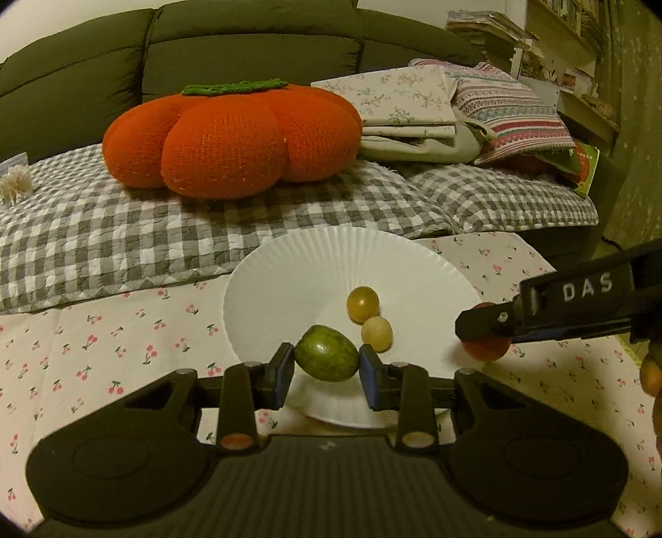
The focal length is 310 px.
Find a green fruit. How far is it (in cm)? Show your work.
Pixel: (327, 357)
Edge pixels: (302, 337), (353, 374)
Size in pixels = sqrt((353 - 302)**2 + (374 - 337)**2) = 63 px
Physical size ~ 3.1 cm
Distance from the camera = focal length * physical size / size in pixels = 310 * 3.1 / 63 = 15.3 cm
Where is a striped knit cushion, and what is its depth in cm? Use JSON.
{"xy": [513, 111], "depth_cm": 49.0}
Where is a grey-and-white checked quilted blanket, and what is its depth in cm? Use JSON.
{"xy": [125, 231], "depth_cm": 26.5}
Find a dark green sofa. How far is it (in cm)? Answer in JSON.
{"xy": [206, 61], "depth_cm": 58.3}
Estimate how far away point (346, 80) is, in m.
0.584
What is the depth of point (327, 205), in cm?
34.9
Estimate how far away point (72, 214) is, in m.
0.257
